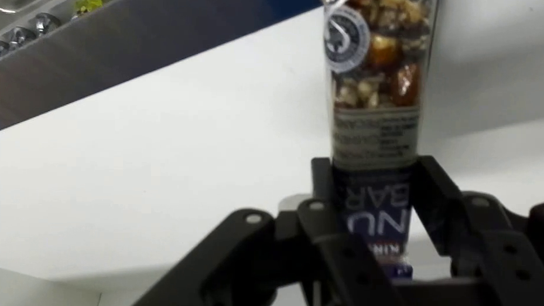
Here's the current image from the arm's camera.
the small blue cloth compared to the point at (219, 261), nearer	No small blue cloth visible.
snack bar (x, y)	(376, 73)
